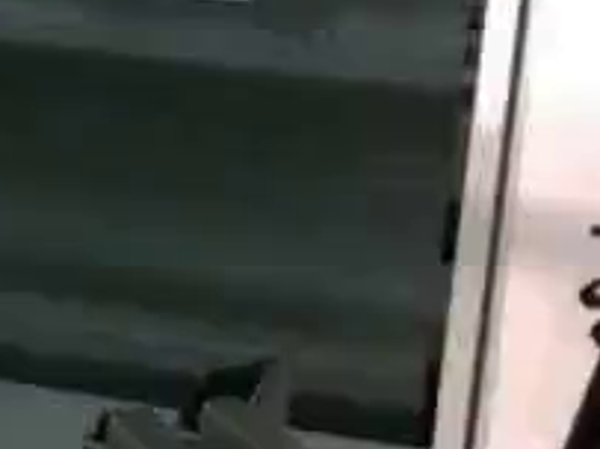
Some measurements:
In this image, which is closer: the surface at [500, 299] or the surface at [273, 332]?
the surface at [273, 332]
Where along the depth axis is the surface at [580, 267], counting from the camera?
1.55 metres
Let me know the depth of the surface at [530, 84].
1.56 metres
How far does the surface at [367, 131] lie from the point of view of this shot?
1.48 metres
Give the depth of the surface at [205, 104] relative to the camera.
1.55 metres
camera to the surface at [140, 252] distance pls
1.59 metres
